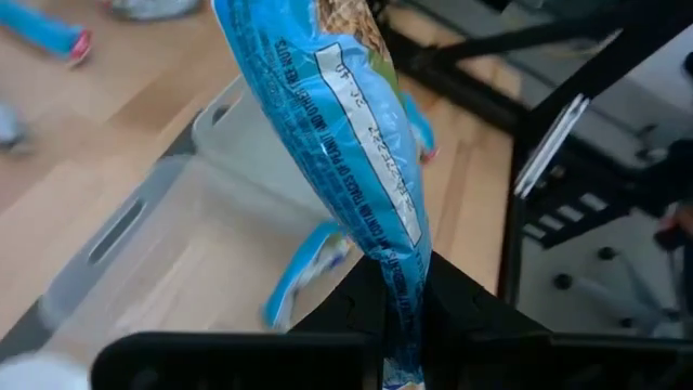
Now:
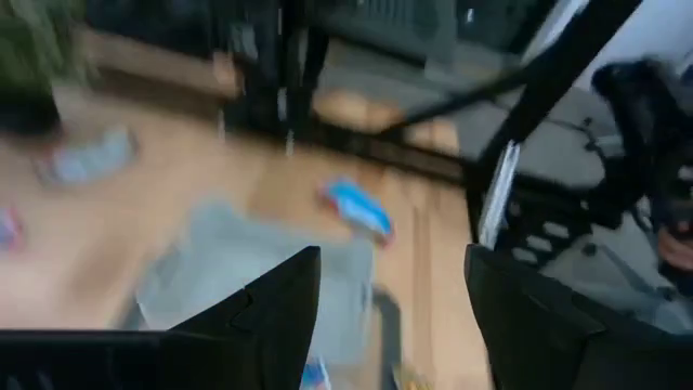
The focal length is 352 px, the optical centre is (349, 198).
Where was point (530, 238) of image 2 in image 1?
[563, 209]
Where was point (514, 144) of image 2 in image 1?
[583, 99]
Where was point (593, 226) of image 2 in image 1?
[633, 211]
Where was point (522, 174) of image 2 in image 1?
[576, 138]
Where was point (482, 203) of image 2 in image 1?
[528, 155]
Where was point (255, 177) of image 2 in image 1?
hidden
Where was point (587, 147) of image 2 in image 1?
[638, 155]
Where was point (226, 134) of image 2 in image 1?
hidden
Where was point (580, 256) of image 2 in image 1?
[597, 256]
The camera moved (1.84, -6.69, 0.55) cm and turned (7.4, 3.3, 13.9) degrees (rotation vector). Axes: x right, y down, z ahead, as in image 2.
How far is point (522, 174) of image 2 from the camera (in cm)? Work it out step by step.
In image 1: (576, 138)
Lens distortion: small
With the camera's turn undone = (576, 138) rotated by (-7.4, -3.3, -13.9) degrees = (530, 138)
Disparity in y = 138 − 174 = -36 px
Pixels from centre = 138 − 198 = -60 px
Depth = (focal length × move down − pixels from centre × move ahead) ÷ disparity = (352 × (-6.69) − (-60) × 0.55) ÷ (-36) = (-2354.88 − (-33)) ÷ (-36) = -2321.88 ÷ (-36) = 64.5 cm
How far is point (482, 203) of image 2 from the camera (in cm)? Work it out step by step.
In image 1: (528, 155)
Lens distortion: small
With the camera's turn undone = (528, 155) rotated by (-7.4, -3.3, -13.9) degrees = (492, 163)
Disparity in y = 163 − 203 = -40 px
Pixels from centre = 163 − 198 = -35 px
Depth = (focal length × move down − pixels from centre × move ahead) ÷ disparity = (352 × (-6.69) − (-35) × 0.55) ÷ (-40) = (-2354.88 − (-19.25)) ÷ (-40) = -2335.63 ÷ (-40) = 58.4 cm
